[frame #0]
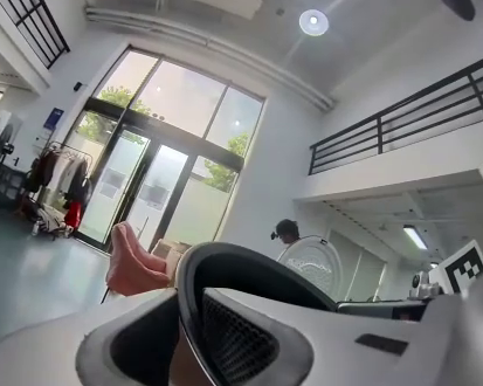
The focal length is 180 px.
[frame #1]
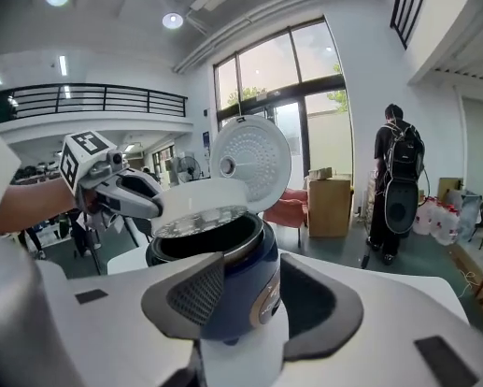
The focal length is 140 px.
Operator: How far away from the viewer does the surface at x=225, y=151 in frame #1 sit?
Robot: 41 centimeters
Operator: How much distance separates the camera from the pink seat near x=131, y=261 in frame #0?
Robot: 121 centimeters
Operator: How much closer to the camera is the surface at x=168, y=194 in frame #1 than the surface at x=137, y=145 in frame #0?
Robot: 259 centimeters
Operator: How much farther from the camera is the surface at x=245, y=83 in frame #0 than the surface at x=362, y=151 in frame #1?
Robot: 183 centimeters
